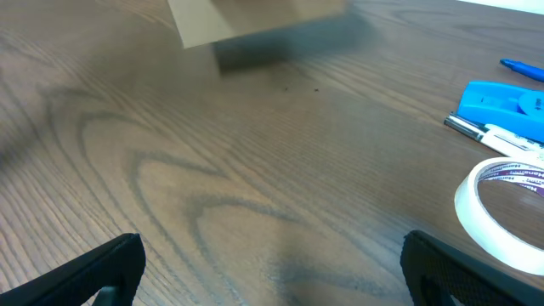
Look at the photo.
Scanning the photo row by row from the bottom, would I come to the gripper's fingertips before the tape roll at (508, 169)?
Yes

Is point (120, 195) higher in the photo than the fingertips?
Yes

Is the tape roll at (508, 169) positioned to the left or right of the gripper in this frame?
Right

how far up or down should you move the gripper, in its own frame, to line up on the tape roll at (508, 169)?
Down: 0.041 metres

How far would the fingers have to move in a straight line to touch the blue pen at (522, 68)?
0.422 metres

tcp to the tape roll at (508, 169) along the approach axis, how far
0.139 metres

